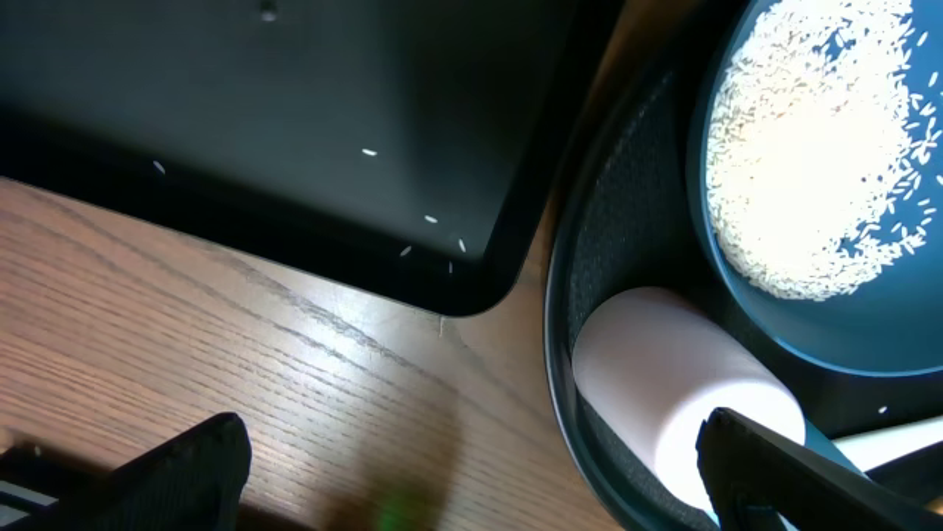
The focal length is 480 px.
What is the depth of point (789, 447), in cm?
7.4
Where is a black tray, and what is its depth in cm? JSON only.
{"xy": [96, 168], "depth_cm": 21.2}
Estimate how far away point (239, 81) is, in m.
0.21
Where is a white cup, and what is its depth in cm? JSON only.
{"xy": [663, 369], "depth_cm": 18.4}
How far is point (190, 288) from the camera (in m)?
0.23
